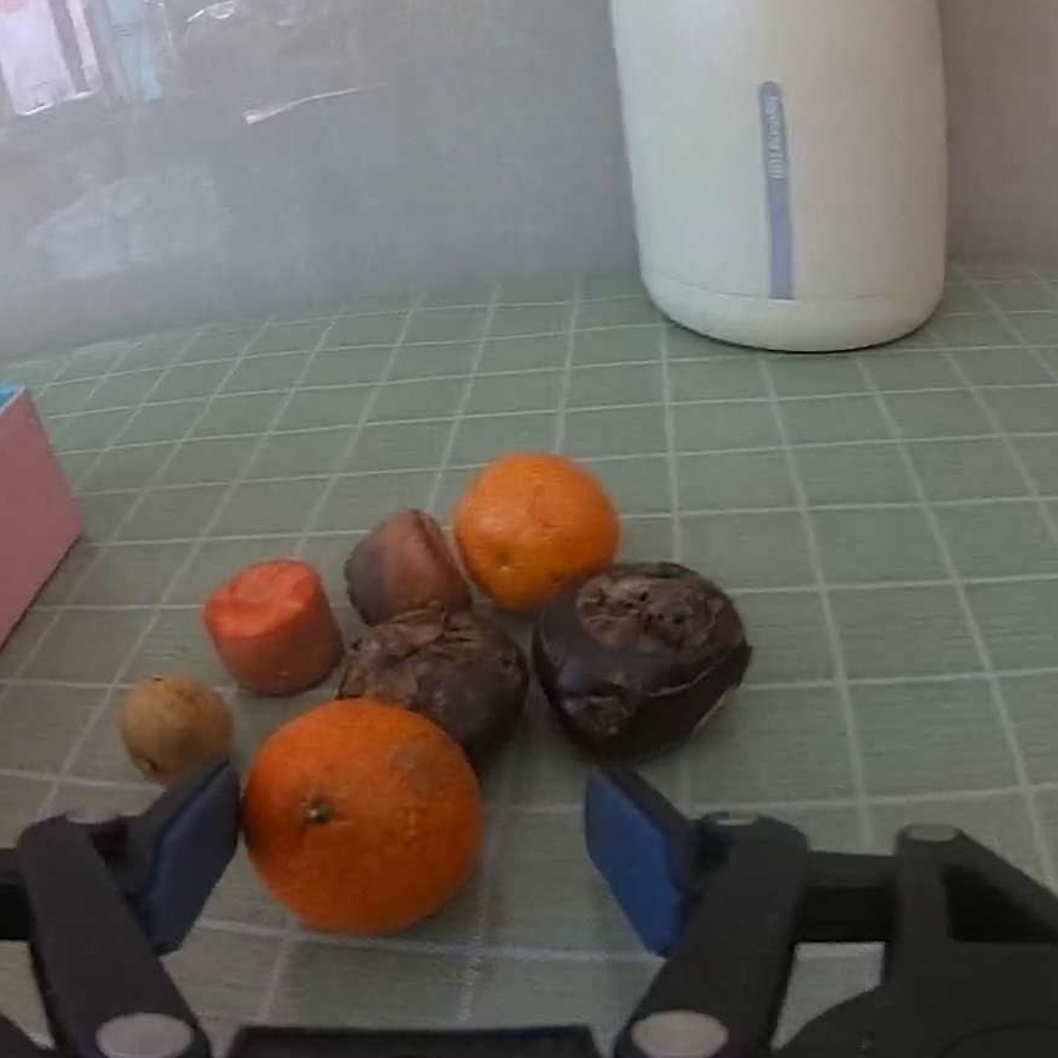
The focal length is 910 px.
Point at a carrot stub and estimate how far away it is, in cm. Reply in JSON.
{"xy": [272, 624], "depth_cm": 21.4}
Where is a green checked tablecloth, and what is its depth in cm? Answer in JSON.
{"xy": [1045, 589], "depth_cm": 19.3}
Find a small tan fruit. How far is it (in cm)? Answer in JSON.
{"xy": [174, 725], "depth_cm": 18.8}
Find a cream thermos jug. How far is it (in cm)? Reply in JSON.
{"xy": [784, 76], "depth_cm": 25.2}
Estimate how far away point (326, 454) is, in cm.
32.0
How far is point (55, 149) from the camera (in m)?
0.46
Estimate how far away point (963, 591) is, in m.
0.20
